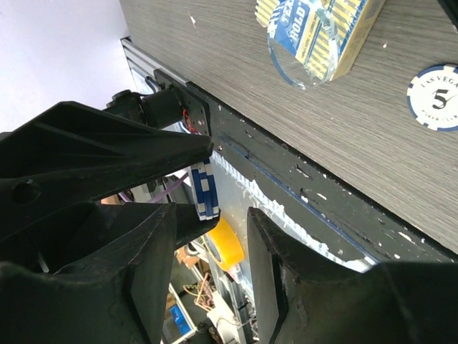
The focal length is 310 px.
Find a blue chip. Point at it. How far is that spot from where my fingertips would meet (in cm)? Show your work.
Where the fingertips would meet: pixel (210, 208), depth ≈ 14.9 cm
Blue chip: pixel (445, 93), depth ≈ 17.5 cm
Ahead = object depth - fingertip depth = 17.5 - 14.9 = 2.6 cm
Right of the fingertips ≈ 13.4 cm
Down from the fingertips ≈ -6.2 cm
Straight-line distance = sqrt(ahead^2 + right^2 + down^2) = sqrt(2.6^2 + 13.4^2 + (-6.2)^2) = 15.0 cm
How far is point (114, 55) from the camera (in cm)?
74.5
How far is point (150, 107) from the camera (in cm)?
52.3
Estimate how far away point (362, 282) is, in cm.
3.7
